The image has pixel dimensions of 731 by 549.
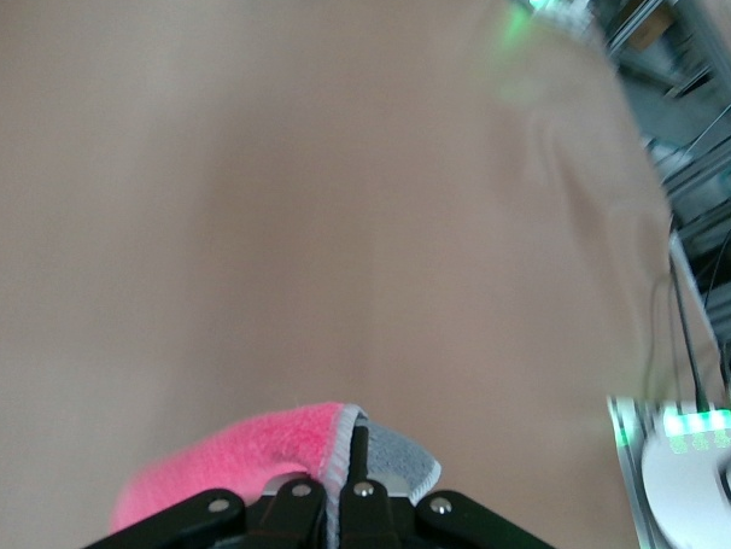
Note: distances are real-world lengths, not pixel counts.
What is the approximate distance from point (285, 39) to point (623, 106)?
2.344 feet

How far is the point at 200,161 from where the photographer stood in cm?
52.2

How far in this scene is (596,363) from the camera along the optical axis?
60.0cm

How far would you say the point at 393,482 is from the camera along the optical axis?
129mm

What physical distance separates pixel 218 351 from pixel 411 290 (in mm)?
227

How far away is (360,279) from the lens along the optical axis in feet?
1.730

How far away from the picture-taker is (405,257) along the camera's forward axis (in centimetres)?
56.5

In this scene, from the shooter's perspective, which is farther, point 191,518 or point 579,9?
point 579,9

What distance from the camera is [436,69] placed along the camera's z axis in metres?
0.773

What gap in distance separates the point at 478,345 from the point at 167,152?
412mm

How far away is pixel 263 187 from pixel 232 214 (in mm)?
54

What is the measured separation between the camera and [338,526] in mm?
100

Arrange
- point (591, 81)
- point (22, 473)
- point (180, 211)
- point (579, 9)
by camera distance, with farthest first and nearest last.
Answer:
point (579, 9)
point (591, 81)
point (180, 211)
point (22, 473)

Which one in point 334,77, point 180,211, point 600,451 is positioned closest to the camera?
point 180,211

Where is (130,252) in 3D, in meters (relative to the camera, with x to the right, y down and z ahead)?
(-0.224, -0.021, 0.447)

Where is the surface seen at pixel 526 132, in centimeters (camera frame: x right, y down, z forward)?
(27.3, -24.1, 78.6)

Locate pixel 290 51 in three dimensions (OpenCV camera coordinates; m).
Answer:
(-0.107, -0.316, 0.661)

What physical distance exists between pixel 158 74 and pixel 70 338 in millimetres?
334

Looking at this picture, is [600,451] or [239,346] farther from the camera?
[600,451]

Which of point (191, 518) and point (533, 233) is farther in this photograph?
point (533, 233)

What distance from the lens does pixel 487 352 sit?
0.545 m

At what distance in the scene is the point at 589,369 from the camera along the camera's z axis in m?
0.591

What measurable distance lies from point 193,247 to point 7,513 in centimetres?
25.3
